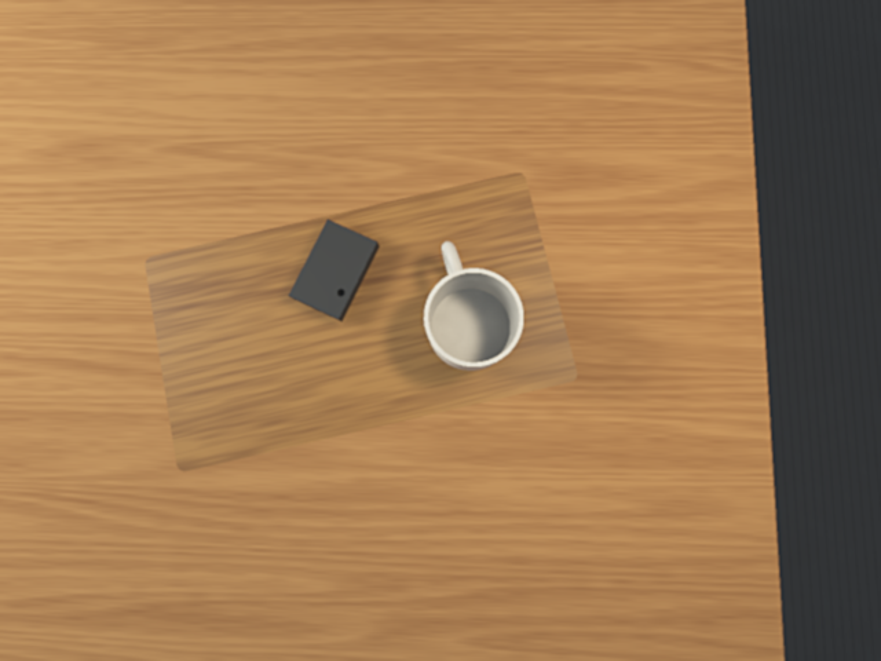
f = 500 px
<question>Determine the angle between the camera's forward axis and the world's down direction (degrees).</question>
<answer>7</answer>
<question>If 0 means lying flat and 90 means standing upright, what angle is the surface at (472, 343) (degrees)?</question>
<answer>0</answer>
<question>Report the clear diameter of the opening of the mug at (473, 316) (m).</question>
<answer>0.072</answer>
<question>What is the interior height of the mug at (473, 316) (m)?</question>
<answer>0.062</answer>
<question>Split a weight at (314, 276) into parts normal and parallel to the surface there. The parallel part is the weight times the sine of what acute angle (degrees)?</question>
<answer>0</answer>
